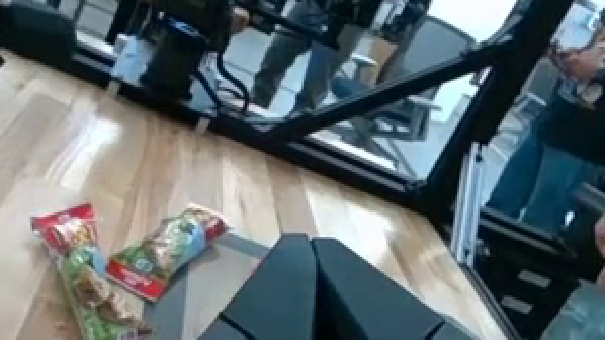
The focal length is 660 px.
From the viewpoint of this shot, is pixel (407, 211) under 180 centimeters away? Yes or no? yes
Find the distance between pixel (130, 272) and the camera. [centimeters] 42.1 centimeters
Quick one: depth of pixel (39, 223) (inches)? 16.1 inches
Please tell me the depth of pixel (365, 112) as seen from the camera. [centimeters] 78.7 centimeters
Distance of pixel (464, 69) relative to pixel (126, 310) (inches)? 21.6 inches
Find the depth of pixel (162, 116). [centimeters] 72.2 centimeters
